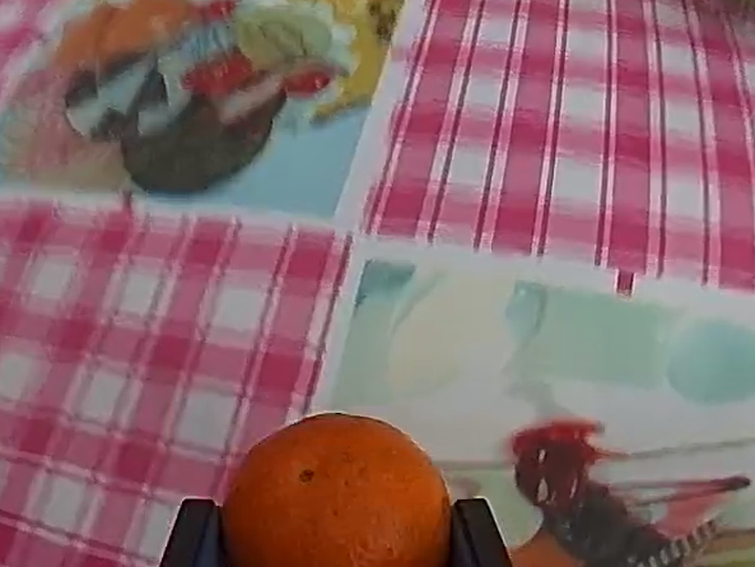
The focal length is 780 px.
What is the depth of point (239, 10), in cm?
22.9
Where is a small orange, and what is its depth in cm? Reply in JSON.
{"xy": [332, 512], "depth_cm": 10.5}
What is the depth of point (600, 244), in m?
0.169
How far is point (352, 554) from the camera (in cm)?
10.3
